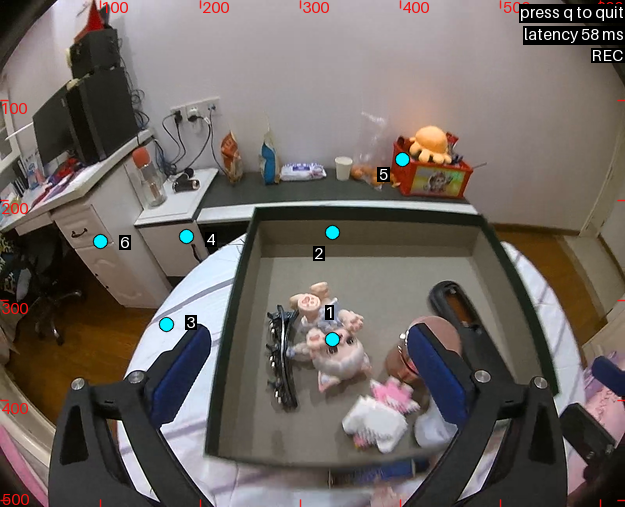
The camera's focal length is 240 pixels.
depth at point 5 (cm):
90
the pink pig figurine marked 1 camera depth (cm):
16
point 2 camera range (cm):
27
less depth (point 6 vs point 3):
point 3
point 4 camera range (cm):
87
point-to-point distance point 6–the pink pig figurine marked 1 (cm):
95
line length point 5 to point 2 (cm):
83
